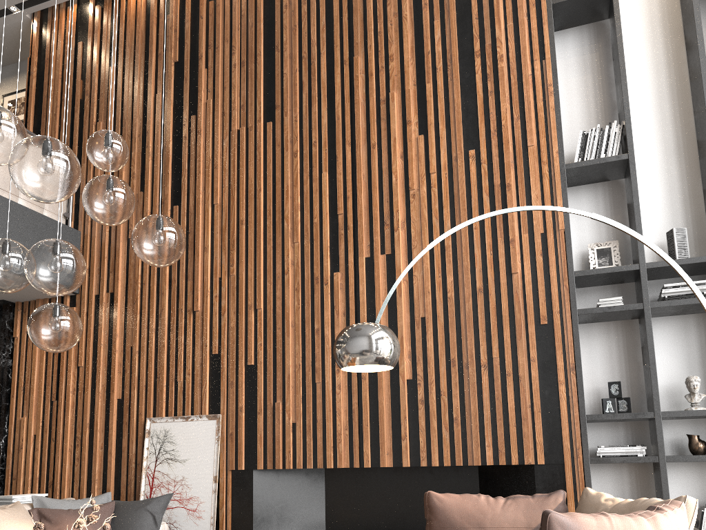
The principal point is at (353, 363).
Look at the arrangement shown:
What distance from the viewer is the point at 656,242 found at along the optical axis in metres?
4.46

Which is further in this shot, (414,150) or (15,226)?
(15,226)

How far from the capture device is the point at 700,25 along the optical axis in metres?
4.25

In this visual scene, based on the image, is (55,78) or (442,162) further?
(55,78)

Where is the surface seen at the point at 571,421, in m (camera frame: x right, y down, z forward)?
(1.46, 0.39, 4.04)

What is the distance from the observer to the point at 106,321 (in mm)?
5464

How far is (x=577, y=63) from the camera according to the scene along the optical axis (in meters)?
4.85

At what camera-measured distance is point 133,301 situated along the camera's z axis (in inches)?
212

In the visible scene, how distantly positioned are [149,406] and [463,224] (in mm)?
3301

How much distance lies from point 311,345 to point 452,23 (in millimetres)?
2731

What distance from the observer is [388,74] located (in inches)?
191

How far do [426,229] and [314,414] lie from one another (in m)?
1.64

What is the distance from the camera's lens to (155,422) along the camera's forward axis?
16.7ft

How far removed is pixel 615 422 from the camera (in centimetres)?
439

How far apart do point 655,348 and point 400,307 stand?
1.86m

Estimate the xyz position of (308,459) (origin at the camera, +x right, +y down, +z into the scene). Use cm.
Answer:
(-34, 73, 461)

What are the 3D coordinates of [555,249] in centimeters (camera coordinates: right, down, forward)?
(142, -80, 423)

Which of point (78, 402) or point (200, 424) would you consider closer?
point (200, 424)

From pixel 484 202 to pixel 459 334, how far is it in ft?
3.24

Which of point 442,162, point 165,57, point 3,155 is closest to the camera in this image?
point 3,155

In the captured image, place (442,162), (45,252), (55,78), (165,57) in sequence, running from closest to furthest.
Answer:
(45,252)
(442,162)
(165,57)
(55,78)

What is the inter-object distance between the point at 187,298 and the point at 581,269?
3.24 metres

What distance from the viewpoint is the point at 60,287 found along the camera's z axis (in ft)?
8.16
